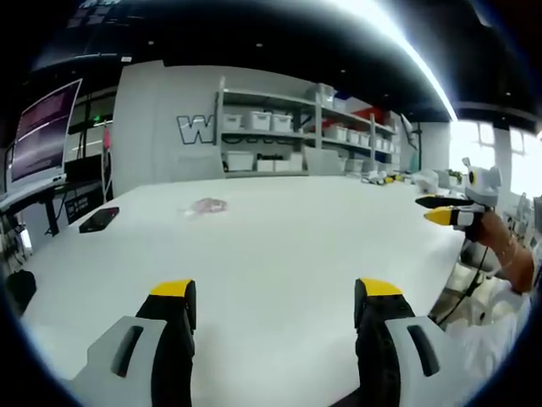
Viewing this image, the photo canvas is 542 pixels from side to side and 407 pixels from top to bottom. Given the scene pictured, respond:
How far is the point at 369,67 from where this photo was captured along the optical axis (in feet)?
7.20

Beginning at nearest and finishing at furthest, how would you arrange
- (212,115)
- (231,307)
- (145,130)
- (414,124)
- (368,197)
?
(231,307) < (368,197) < (145,130) < (212,115) < (414,124)

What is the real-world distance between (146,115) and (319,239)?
113.89 inches

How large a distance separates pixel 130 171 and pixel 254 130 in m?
1.89

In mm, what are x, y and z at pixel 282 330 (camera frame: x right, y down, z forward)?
(6, 98, 114)

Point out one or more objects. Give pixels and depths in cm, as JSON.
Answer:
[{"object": "white table", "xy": [280, 246], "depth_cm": 25.9}, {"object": "small bag", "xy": [209, 207], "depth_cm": 43.4}]

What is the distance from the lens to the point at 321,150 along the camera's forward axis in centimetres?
160.3

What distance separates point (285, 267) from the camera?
204mm

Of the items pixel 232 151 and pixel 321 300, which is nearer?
pixel 321 300

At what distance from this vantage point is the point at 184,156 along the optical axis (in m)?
1.26

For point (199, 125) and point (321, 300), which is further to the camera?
point (199, 125)

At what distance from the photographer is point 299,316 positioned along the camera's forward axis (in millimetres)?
128

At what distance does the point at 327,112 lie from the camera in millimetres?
2721

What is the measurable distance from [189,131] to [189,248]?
269.8cm

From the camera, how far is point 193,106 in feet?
7.57

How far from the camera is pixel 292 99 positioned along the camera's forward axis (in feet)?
7.70

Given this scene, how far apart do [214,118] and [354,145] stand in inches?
95.20

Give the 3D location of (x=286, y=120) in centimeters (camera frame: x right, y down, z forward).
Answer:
(17.9, -116.1, 236.2)
